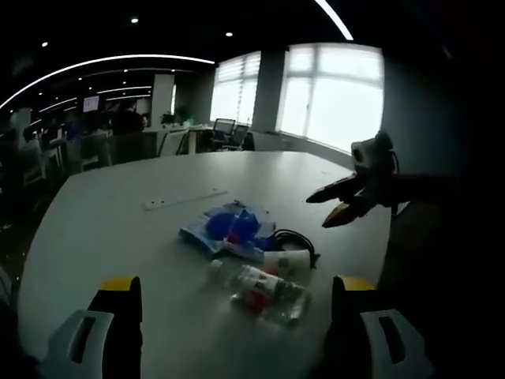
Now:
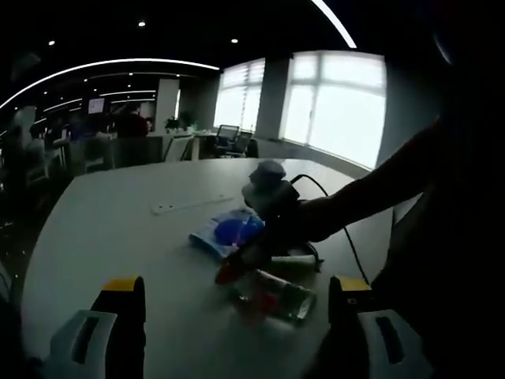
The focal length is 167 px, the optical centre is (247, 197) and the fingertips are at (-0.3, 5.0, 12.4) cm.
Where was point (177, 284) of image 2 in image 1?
[169, 282]
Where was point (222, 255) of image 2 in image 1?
[212, 250]
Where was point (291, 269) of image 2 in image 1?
[284, 265]
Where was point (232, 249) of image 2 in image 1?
[223, 244]
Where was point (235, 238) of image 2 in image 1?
[226, 233]
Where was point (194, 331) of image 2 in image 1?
[187, 331]
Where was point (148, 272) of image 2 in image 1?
[143, 271]
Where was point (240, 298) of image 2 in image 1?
[232, 296]
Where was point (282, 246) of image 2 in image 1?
[276, 241]
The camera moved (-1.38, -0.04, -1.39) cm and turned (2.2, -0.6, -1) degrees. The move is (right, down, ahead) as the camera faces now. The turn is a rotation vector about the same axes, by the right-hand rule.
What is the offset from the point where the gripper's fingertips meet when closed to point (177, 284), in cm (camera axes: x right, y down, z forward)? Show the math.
Same point in image 1: (169, 282)
Lens distortion: too large to triangulate
Estimated depth ≈ 26.2 cm
Right of the camera ≈ -13.0 cm
Down from the camera ≈ 16.2 cm
Offset = (right, down, depth) − fingertips = (-13.0, 16.2, 26.2) − (-0.3, 5.0, 12.4) = (-12.7, 11.2, 13.8) cm
Between the fingers? no
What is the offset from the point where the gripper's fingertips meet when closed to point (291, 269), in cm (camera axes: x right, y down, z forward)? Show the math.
Same point in image 1: (284, 265)
Lens distortion: small
Corrected for the turn = (284, 265) rotated by (-2.2, 0.6, 1) degrees = (285, 273)
Shift in x = 285 − 291 = -6 px, too small to triangulate
Estimated depth ≈ 32.6 cm
Right of the camera ≈ 9.4 cm
Down from the camera ≈ 15.4 cm
Offset = (right, down, depth) − fingertips = (9.4, 15.4, 32.6) − (-0.3, 5.0, 12.4) = (9.7, 10.4, 20.2) cm
Between the fingers? no
